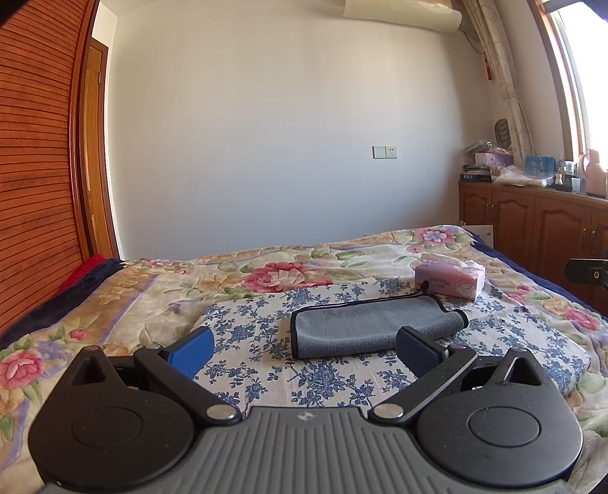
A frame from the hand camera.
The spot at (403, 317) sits 0.498 m from the camera.
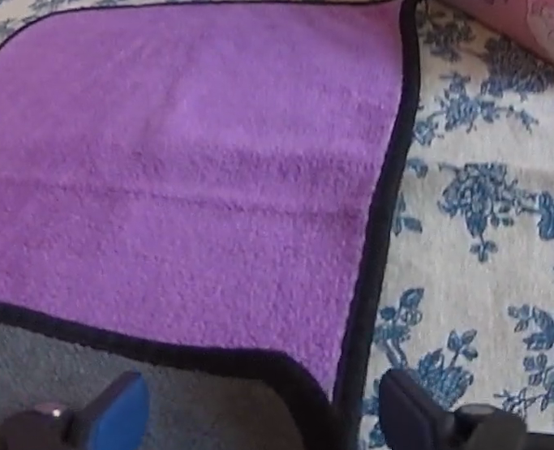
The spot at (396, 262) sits 0.218 m from the camera.
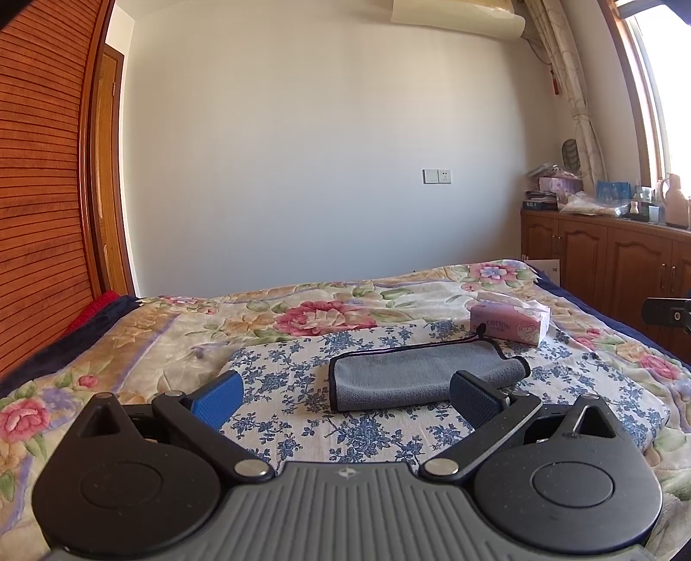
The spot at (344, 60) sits 1.511 m from the camera.
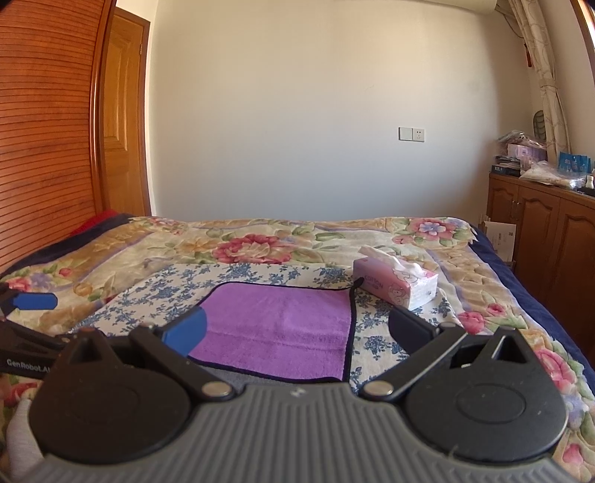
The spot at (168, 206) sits 2.022 m from the camera.
